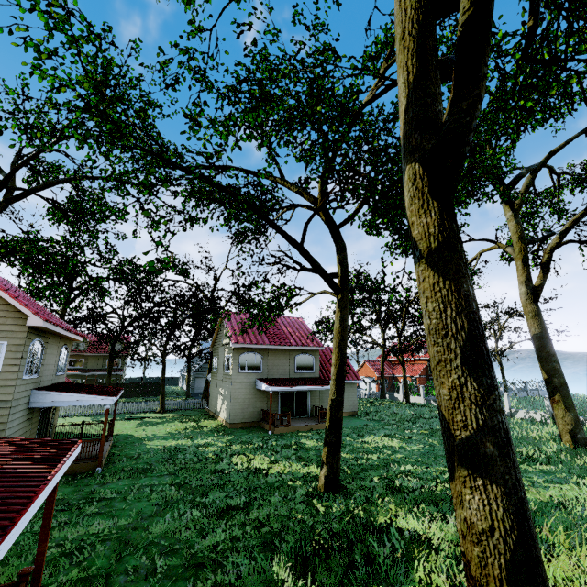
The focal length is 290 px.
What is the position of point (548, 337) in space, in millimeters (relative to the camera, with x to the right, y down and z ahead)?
(15948, 2730, 18391)

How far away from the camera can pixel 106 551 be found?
7.55 meters

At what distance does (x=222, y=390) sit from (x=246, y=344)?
16.6ft

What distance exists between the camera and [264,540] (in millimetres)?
8070

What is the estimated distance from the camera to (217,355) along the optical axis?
92.9 ft

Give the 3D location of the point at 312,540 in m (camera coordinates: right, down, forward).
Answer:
(0.52, 6.81, 8.09)

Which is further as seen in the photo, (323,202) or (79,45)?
(323,202)

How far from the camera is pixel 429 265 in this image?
14.4 ft

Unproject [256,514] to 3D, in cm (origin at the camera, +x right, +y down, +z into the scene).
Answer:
(-117, 698, 928)

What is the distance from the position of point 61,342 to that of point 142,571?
13.6 meters

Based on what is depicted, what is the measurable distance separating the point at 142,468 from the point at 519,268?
2498 centimetres

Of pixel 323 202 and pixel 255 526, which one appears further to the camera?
pixel 323 202

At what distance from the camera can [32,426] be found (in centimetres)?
1317

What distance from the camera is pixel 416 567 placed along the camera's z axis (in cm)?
688

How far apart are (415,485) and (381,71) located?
17.5 meters

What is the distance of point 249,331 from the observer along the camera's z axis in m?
25.5

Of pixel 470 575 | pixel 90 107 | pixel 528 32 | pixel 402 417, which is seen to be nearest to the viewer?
pixel 470 575

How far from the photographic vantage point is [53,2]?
7.17 meters

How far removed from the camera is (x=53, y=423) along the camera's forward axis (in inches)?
650

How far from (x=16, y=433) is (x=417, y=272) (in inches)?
617

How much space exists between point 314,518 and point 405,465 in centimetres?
726

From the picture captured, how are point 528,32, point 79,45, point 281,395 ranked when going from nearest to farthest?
point 528,32 < point 79,45 < point 281,395

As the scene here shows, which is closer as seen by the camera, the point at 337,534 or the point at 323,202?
the point at 337,534
